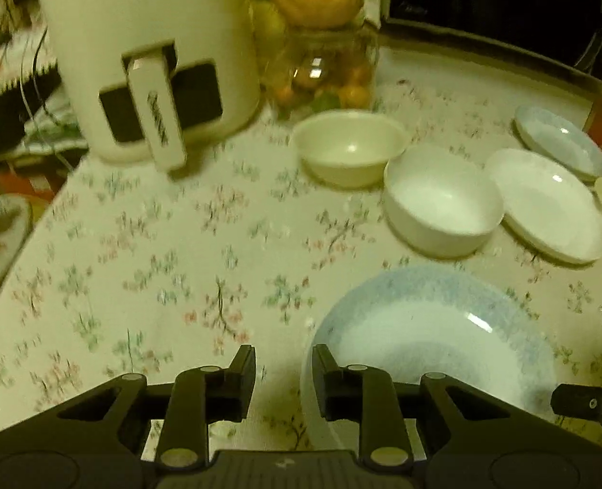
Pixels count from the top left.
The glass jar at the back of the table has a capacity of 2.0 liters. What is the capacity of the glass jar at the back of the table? The glass jar has a capacity of 2.0 liters.
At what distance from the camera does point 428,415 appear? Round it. 8 cm
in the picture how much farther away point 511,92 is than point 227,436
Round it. 32 cm
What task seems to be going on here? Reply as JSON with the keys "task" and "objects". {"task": "handling or arranging dishes on a table", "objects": ["bowls", "plates"]}
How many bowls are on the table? There are two bowls on the table.
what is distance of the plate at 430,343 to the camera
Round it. 23 cm
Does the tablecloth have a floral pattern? Yes, the tablecloth has a floral pattern.
